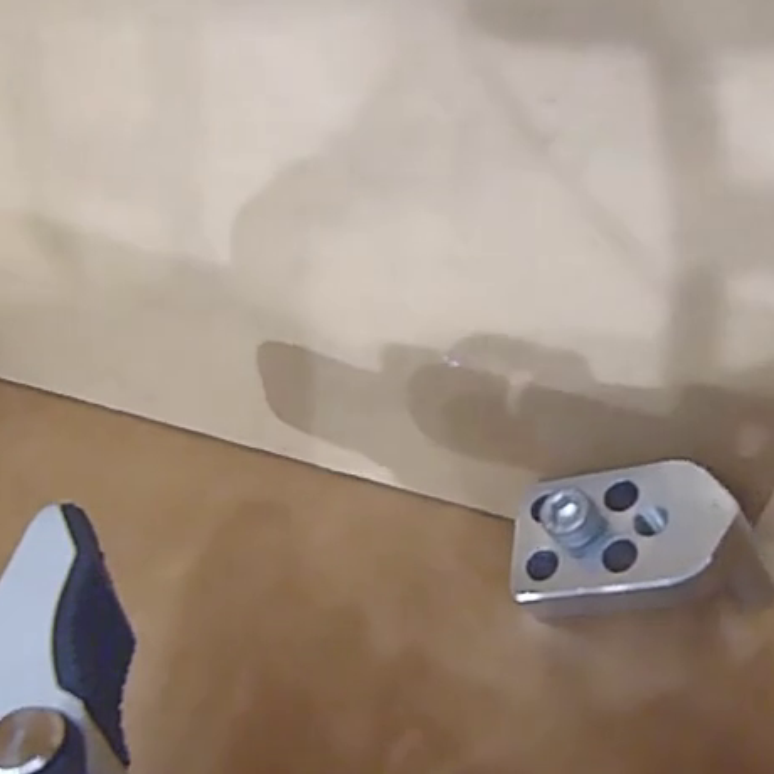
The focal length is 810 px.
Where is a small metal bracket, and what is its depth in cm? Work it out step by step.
Pixel: (621, 537)
Edges: (514, 544), (751, 531)
Span in the image = √((751 − 514)² + (544 − 531)²) = 237 px
Real span ≈ 4.3 cm
Depth = focal length × real span / span in the image = 810 × 4.3 / 237 = 14.7 cm
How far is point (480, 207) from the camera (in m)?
0.13
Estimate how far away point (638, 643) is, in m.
0.15
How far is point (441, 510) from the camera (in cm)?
17.2
